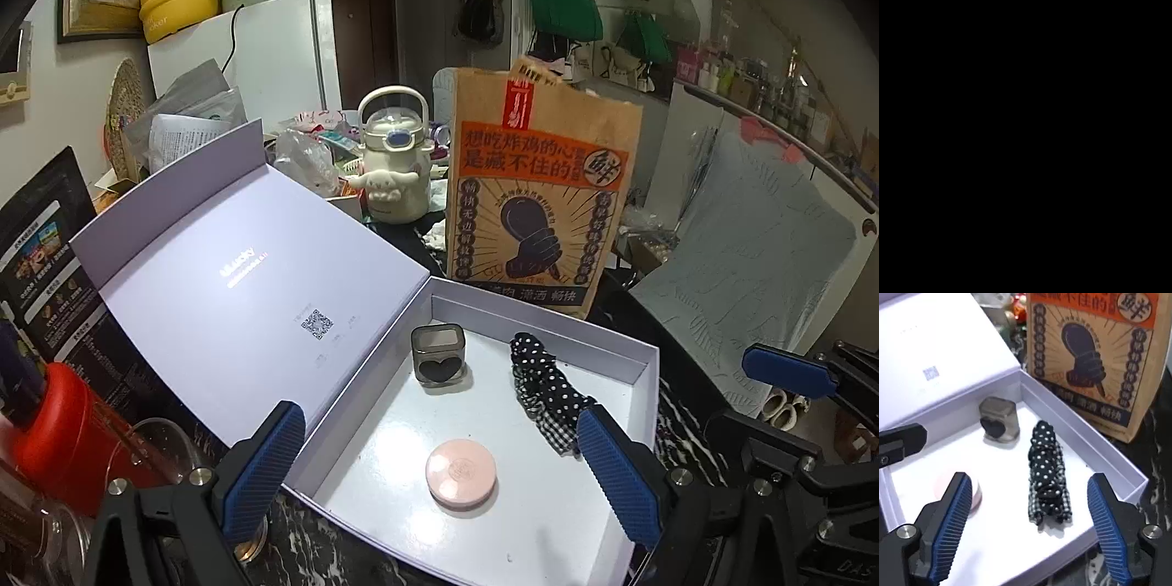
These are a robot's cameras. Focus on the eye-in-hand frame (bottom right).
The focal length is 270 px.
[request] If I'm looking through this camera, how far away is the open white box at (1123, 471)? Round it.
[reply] approx. 10 inches
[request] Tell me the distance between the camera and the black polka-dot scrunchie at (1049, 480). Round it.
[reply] approx. 10 inches
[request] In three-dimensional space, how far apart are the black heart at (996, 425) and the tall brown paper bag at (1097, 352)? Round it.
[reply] approx. 6 inches
